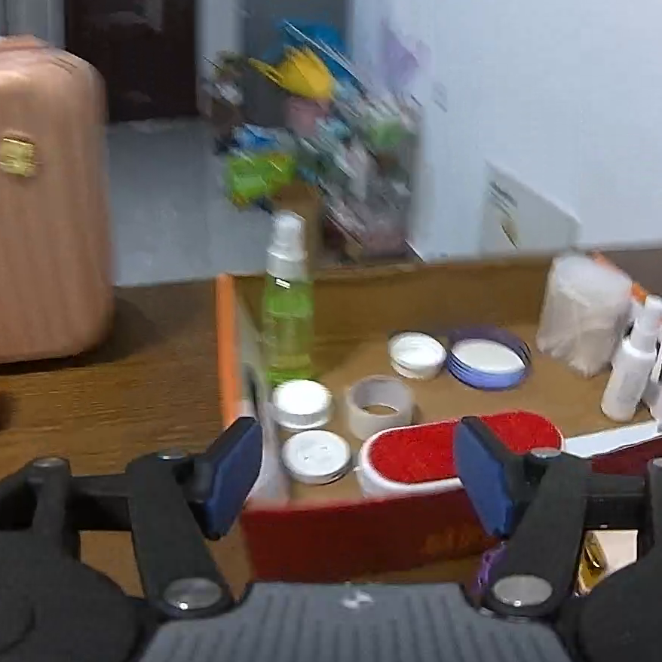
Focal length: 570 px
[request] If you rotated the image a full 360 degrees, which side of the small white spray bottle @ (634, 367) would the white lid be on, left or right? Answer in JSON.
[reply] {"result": "left"}
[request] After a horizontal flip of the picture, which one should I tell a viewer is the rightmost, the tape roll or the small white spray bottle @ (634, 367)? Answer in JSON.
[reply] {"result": "the tape roll"}
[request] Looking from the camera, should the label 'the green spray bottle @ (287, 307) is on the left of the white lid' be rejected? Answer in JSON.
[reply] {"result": "no"}
